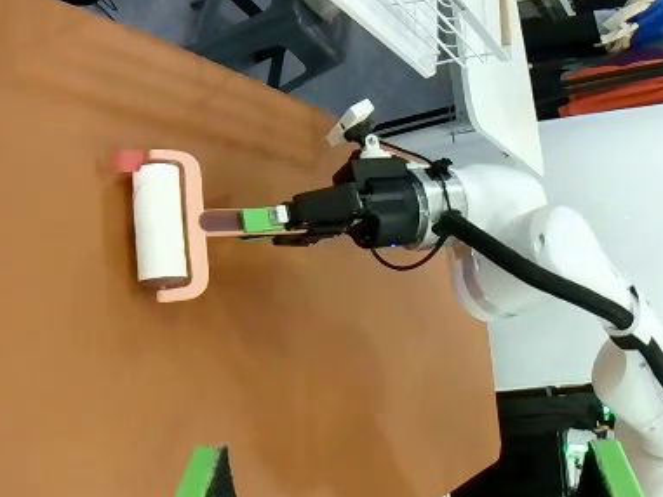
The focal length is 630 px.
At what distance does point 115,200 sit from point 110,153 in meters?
0.042

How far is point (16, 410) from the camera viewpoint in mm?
409

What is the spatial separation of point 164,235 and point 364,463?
426mm

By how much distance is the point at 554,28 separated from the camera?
9.916ft

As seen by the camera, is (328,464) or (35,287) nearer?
(35,287)

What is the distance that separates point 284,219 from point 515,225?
231mm

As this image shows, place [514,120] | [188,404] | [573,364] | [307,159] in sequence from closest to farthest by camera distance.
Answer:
[188,404] → [307,159] → [514,120] → [573,364]

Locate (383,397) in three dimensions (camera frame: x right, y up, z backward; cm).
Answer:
(7.0, -20.5, -85.1)

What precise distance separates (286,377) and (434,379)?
0.388 meters

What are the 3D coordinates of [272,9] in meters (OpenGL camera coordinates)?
(-0.171, 0.652, -1.641)

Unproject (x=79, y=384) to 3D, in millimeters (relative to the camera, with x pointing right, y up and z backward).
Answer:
(-200, -104, -461)

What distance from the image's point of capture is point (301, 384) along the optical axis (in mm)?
703

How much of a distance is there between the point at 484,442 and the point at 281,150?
0.710 m

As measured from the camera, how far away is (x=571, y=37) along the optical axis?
298.7cm

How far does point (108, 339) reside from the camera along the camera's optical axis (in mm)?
495

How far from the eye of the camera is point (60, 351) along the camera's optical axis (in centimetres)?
45.3

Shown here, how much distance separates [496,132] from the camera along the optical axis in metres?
1.433

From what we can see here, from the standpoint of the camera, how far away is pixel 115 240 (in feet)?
1.705

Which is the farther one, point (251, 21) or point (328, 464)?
point (251, 21)

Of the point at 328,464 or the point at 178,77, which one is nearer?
the point at 178,77

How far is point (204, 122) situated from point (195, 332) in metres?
0.217

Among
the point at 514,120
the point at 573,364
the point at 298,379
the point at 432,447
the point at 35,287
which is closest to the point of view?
the point at 35,287

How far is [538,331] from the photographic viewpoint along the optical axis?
1.860 meters
